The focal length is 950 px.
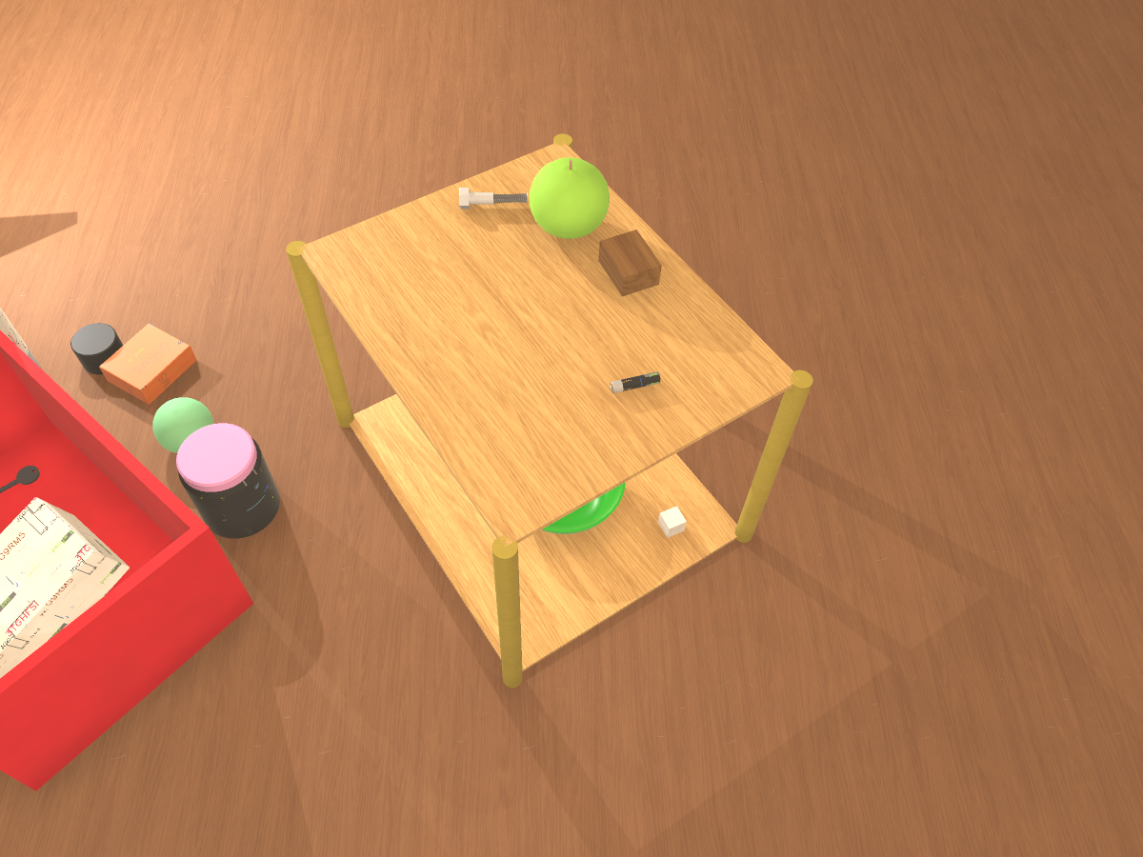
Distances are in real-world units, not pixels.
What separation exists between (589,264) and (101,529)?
2.060ft

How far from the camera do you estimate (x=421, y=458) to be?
113.0cm

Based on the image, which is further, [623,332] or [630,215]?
[630,215]

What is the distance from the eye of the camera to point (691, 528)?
3.566 ft

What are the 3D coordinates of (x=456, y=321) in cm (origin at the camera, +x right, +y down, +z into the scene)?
(-10.6, -9.9, 87.6)

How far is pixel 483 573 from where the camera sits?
41.19 inches

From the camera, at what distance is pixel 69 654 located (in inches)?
32.70

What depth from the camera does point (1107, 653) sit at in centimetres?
102.0

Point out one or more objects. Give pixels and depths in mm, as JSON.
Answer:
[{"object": "key", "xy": [24, 477], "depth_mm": 1098}, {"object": "battery", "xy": [634, 382], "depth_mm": 830}]

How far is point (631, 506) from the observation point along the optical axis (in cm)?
110.1

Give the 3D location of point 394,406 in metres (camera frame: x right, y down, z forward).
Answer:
(-0.219, -0.028, 1.172)

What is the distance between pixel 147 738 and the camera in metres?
0.939

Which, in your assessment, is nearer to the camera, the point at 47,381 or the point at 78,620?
the point at 78,620

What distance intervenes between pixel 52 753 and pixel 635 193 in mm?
1024

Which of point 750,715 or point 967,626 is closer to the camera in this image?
point 750,715

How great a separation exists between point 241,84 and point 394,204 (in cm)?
39.0

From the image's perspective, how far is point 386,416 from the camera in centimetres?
116.3

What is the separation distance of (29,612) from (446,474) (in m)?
0.445
